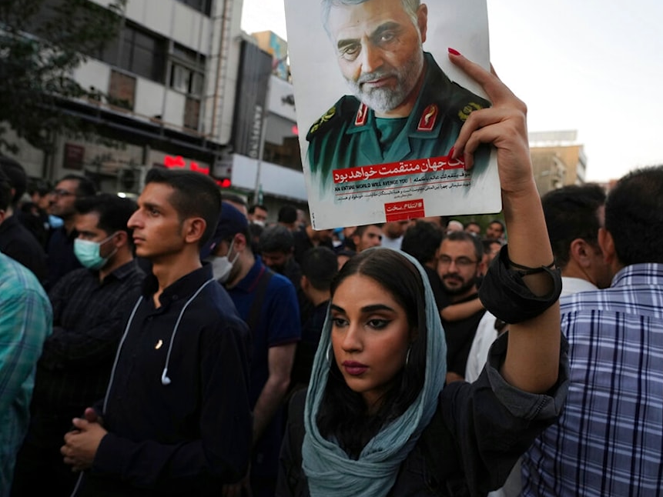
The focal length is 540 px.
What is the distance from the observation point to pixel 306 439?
1614 mm

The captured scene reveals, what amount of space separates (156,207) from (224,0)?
20147mm

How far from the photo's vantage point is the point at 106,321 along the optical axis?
2929mm

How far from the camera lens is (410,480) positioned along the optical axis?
1.43 meters

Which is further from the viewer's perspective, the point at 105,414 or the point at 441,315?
the point at 441,315

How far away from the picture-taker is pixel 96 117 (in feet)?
53.5

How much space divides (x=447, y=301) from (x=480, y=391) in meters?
2.49

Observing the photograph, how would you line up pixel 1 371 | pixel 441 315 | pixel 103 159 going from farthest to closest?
pixel 103 159
pixel 441 315
pixel 1 371

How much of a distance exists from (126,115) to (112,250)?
15288mm

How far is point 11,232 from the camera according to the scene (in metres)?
3.75

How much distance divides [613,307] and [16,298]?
224cm

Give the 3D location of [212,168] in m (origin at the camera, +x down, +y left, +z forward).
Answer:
(-3.23, 4.78, 21.72)

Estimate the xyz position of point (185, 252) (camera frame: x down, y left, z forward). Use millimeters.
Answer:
(19, 657, 2449)

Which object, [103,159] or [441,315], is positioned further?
[103,159]

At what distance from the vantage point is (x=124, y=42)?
1707cm

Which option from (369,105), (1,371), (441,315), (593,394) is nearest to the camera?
(369,105)

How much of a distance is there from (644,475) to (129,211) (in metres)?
3.19

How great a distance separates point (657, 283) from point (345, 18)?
47.2 inches

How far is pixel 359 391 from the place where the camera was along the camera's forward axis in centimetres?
158

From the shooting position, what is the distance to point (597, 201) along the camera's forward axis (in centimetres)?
225

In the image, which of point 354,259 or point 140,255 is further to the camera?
point 140,255

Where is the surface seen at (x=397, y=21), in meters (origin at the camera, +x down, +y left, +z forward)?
(-0.45, -0.13, 1.07)

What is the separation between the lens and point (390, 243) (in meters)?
6.26
